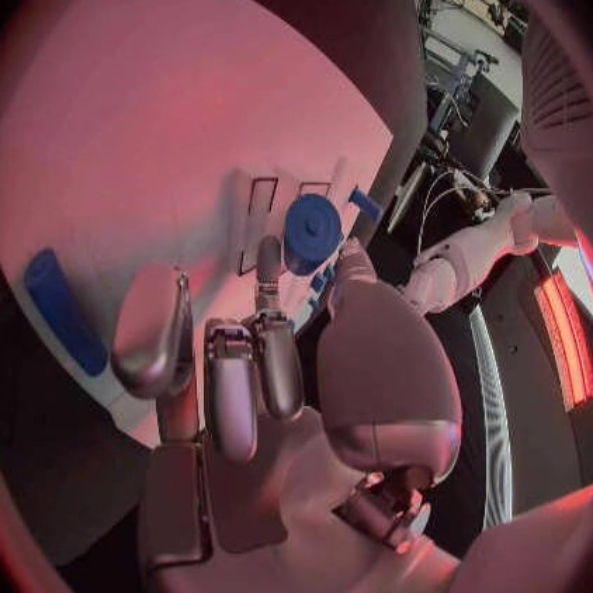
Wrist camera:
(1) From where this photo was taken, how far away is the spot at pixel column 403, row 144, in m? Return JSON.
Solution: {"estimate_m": 0.316}
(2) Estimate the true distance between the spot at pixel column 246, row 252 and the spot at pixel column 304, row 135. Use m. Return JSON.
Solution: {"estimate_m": 0.075}
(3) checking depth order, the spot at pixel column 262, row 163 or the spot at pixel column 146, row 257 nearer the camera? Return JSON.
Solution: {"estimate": "spot at pixel column 146, row 257"}
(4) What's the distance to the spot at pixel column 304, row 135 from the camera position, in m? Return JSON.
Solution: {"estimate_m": 0.111}
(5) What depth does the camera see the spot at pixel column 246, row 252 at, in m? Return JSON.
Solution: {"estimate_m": 0.118}
